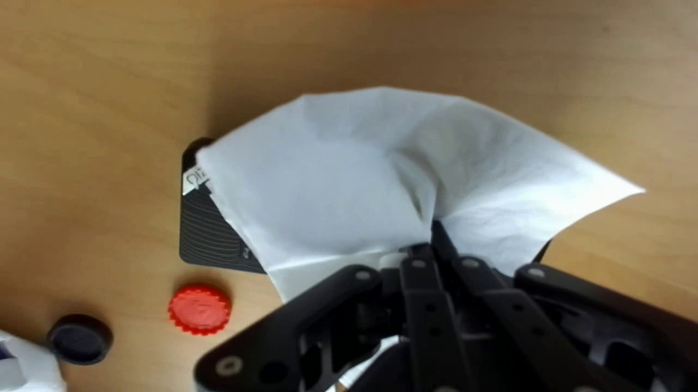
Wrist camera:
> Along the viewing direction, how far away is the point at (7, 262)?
~202 millimetres.
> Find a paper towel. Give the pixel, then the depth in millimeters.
(327, 180), 157 millimetres
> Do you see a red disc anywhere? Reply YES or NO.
YES.
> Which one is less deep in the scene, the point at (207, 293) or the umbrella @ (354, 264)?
Can't see any umbrella.
